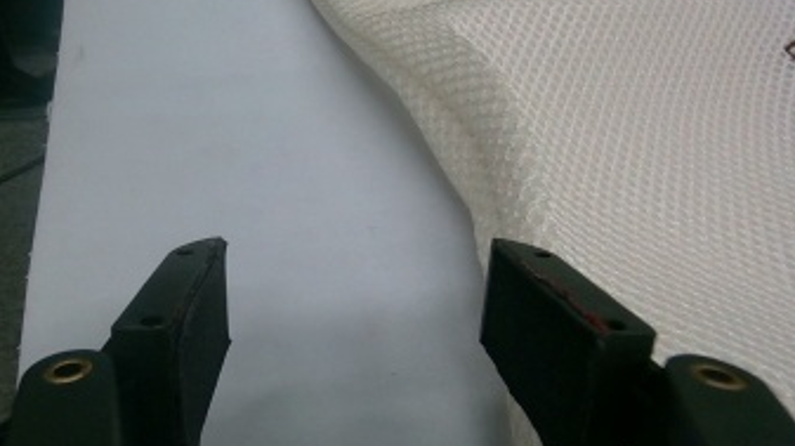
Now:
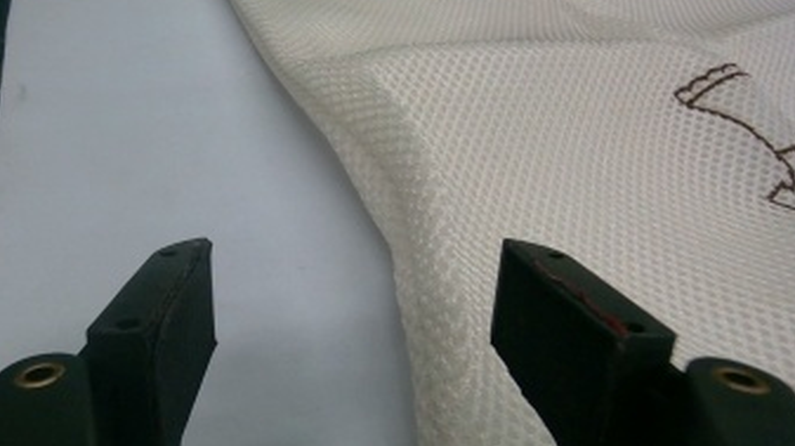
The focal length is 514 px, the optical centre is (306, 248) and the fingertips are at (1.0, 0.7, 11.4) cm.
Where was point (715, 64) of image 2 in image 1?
out of view
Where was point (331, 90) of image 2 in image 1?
[404, 41]
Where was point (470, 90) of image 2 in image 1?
[554, 42]
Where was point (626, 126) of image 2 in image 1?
[728, 83]
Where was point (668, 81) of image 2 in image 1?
[778, 34]
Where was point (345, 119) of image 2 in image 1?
[419, 70]
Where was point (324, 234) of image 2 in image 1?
[396, 194]
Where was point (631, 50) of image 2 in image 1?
[735, 0]
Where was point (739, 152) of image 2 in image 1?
out of view
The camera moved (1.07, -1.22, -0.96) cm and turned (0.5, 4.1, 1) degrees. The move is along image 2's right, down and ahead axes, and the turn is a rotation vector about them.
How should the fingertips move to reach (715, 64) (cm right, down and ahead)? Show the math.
In image 1: out of view, so can't triangulate
Estimated depth ~ 22.4 cm
Right of the camera ~ 18.1 cm
Down from the camera ~ -8.1 cm
Offset = (right, down, depth) - fingertips = (18.1, -8.1, 22.4) - (1.0, 0.7, 11.4) = (17.1, -8.8, 11.0) cm
Between the fingers? no
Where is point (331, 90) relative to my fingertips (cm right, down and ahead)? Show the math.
In image 1: (404, 41)
Lens distortion: small
Corrected for the turn = (404, 41) rotated by (-0.5, -4.1, -1) degrees = (363, 47)
Parallax in y = 47 - 90 = -43 px
Pixels from centre = 47 - 248 = -201 px
Depth = (focal length * move down - pixels from centre * move ahead) / parallax = (514 * (-1.22) - (-201) * (-0.96)) / (-43) = (-627.08 - 192.96) / (-43) = -820.04 / (-43) = 19.1 cm
Right of the camera = (x - centre x) * depth / focal length = (331 - 306) * 19.1 / 514 = 0.9 cm
Down from the camera = (y - centre y) * depth / focal length = (90 - 248) * 19.1 / 514 = -5.9 cm
Offset = (right, down, depth) - fingertips = (0.9, -5.9, 19.1) - (1.0, 0.7, 11.4) = (-0.1, -6.6, 7.7) cm
Between the fingers? no
